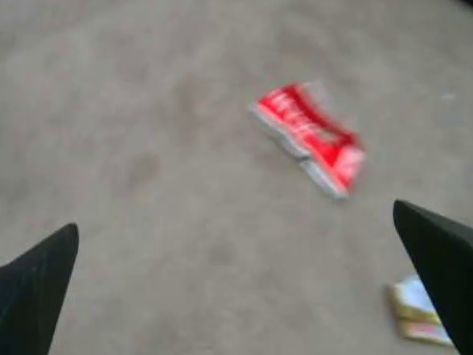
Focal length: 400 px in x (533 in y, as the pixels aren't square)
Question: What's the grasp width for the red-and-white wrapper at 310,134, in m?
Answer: 0.073

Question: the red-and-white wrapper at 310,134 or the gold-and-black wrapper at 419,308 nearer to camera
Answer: gold-and-black wrapper

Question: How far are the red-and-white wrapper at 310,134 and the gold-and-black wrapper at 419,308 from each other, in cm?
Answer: 21.9

